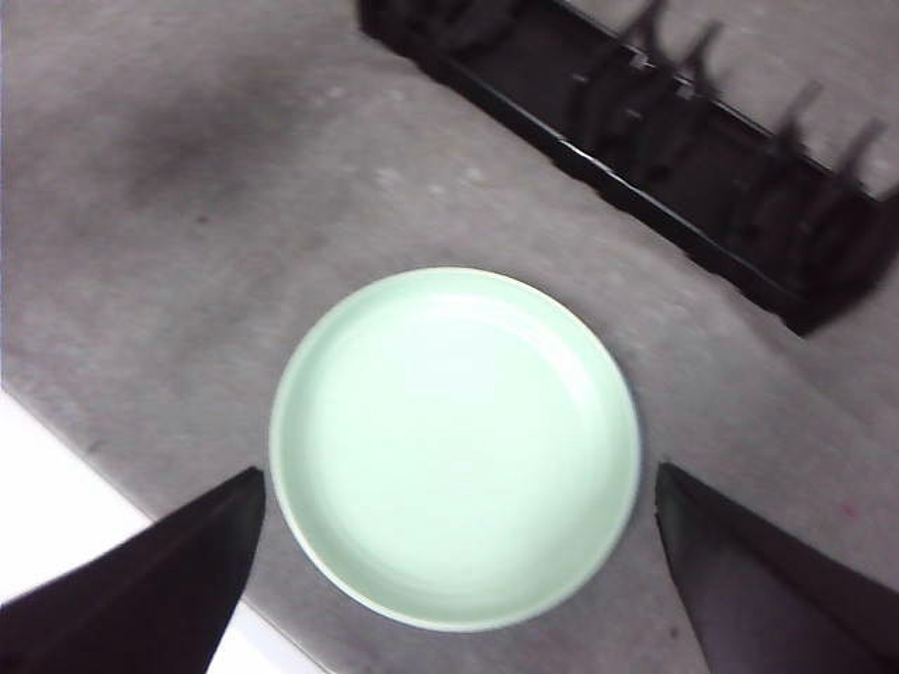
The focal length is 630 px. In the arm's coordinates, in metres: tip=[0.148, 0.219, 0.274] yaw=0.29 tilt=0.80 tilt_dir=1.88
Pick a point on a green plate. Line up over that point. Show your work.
Green plate: pixel (455, 443)
Going straight down, the gripper lands at: (466, 574)
Offset right in the picture ~ -0.007 m
Offset up in the picture ~ 0.073 m
Picture right, in the arm's axes = (cos(yaw), sin(yaw)) = (cos(0.29), sin(0.29)) = (0.958, 0.286)
Picture up, in the arm's axes = (-sin(yaw), cos(yaw)) = (-0.286, 0.958)
Move = offset right * picture right + offset up * picture up = -0.007 * (0.958, 0.286) + 0.073 * (-0.286, 0.958) = (-0.028, 0.068) m
New position = tip + move = (0.148, 0.219) + (-0.028, 0.068) = (0.120, 0.287) m
Distance to move = sqrt((-0.028)**2 + 0.068**2) = 0.074 m
Already lined up (within 0.02 m)? 0.074 >= 0.02, so no
